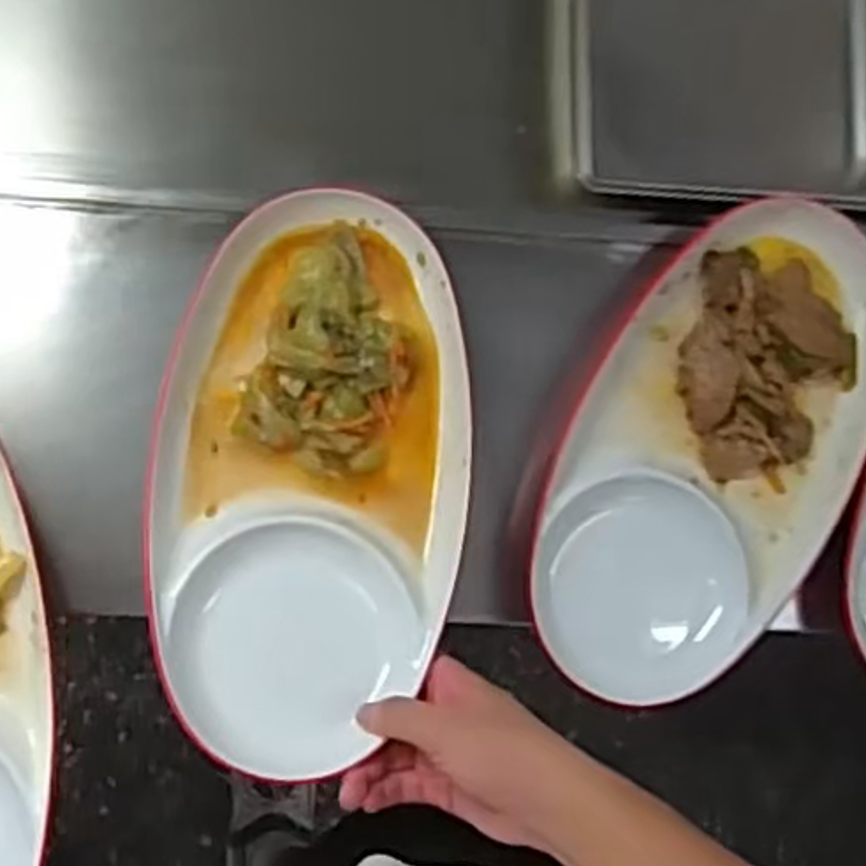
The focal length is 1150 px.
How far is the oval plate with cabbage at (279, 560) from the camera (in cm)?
66.3
